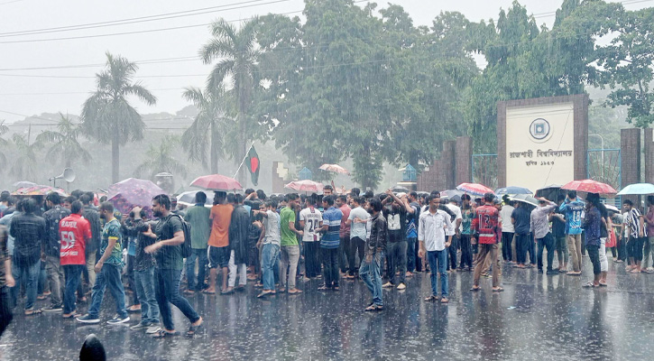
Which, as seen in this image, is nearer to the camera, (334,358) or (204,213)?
(334,358)

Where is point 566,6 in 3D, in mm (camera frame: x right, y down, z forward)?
(12905, -9374, 32906)

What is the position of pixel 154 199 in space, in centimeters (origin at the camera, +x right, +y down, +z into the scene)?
(-232, 26, 820)

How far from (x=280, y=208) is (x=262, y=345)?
501 cm

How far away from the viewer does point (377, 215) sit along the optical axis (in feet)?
33.2

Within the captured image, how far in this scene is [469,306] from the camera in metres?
10.2

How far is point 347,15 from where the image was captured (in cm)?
3641

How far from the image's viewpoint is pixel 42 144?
51.5m

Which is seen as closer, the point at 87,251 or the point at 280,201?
the point at 87,251

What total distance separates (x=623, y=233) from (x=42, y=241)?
13.2 metres

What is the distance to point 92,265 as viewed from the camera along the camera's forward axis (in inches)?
415

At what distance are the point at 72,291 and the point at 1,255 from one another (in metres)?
5.45

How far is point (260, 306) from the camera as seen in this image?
34.1 ft

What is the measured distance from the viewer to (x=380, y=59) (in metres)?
36.2

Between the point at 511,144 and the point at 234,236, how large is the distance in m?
18.5

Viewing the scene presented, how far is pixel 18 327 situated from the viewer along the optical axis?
8.87m

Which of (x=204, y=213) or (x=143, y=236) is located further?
(x=204, y=213)

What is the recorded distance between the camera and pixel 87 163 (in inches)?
1970

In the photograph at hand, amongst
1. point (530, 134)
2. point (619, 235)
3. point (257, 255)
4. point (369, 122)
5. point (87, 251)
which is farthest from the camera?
point (369, 122)

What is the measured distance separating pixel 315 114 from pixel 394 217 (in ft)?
78.6

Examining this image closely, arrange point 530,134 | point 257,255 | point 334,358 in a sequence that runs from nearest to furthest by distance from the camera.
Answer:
point 334,358 < point 257,255 < point 530,134

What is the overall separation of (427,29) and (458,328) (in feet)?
128

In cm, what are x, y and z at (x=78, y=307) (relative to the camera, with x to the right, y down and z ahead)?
(-419, 213, 1025)
